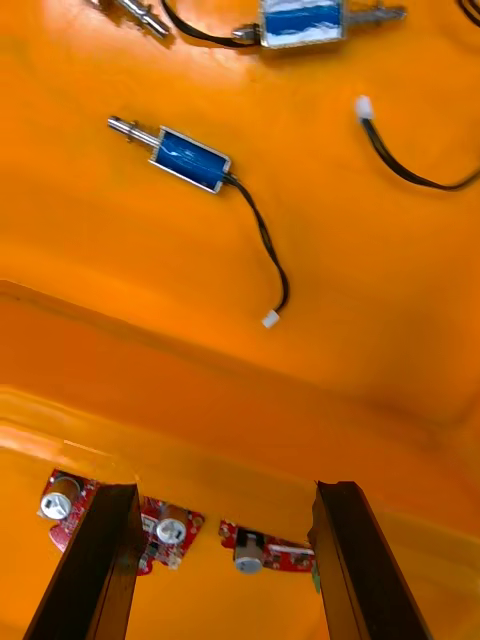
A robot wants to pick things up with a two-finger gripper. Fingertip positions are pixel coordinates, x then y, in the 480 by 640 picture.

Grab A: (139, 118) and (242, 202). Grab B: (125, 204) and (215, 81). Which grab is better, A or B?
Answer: B

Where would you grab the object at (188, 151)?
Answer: [[142, 199], [246, 121]]

